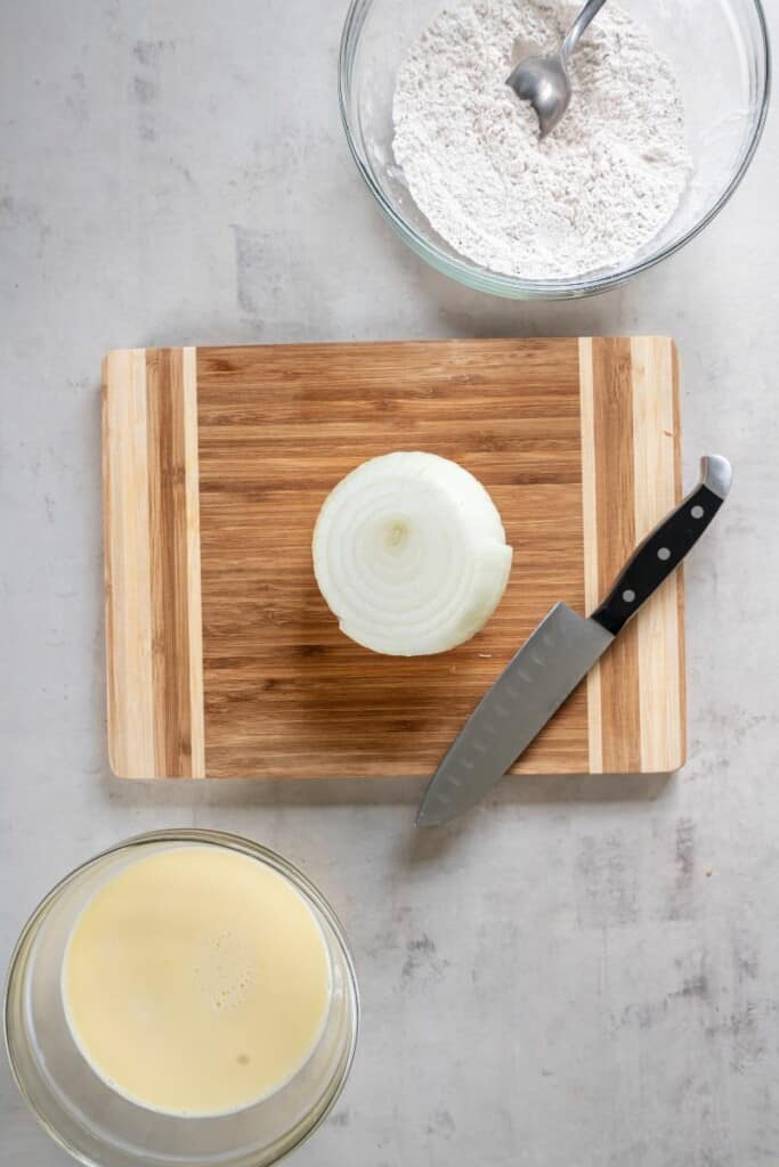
length estimate for the chef's knife at (565, 659)	26.2 centimetres
width of the onion at (411, 554) in scene	10.2 centimetres
width of the spoon bowl at (543, 88)	4.0 centimetres
width of the chef's knife at (565, 659)	3.5 centimetres
